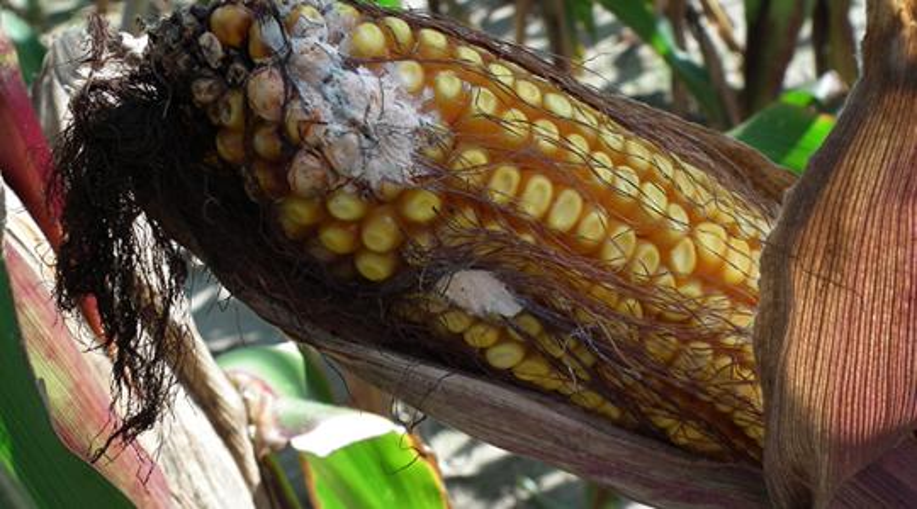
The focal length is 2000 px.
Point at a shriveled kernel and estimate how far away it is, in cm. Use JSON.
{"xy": [267, 94], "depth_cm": 34.8}
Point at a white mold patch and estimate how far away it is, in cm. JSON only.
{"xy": [479, 294], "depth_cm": 37.8}
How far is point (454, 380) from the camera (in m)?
0.384
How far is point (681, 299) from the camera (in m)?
0.386
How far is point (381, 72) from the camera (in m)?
0.361
